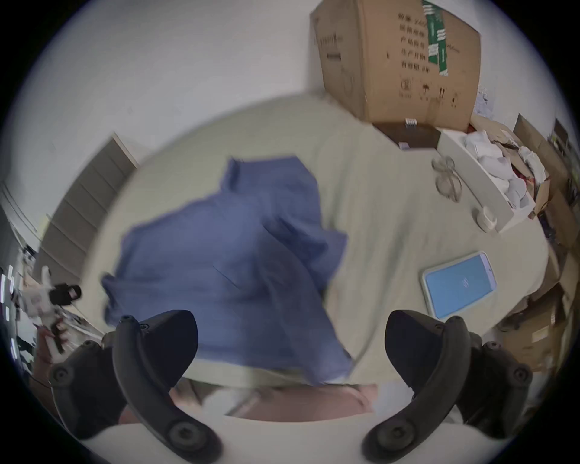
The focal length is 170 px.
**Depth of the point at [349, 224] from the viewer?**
Roughly 27 centimeters from the viewpoint.

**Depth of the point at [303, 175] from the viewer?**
Roughly 34 centimeters from the viewpoint.

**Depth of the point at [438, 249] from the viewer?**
Roughly 20 centimeters from the viewpoint.

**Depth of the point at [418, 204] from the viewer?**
Roughly 25 centimeters from the viewpoint.

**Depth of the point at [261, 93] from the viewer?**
Roughly 80 centimeters from the viewpoint.

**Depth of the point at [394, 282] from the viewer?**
Roughly 20 centimeters from the viewpoint.

